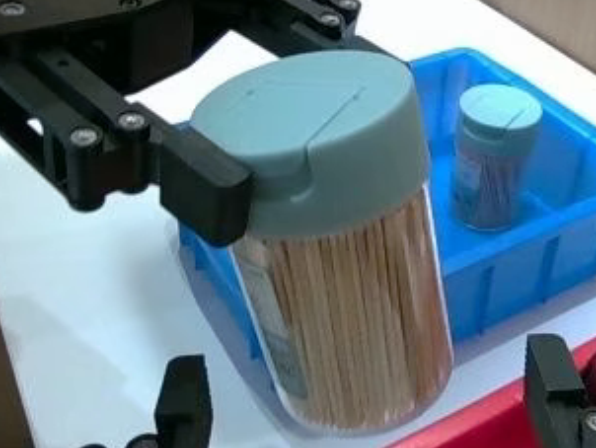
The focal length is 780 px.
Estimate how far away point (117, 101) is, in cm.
15.8
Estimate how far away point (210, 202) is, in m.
0.15
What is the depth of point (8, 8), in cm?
17.0
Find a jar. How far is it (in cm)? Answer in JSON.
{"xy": [338, 271], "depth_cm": 16.0}
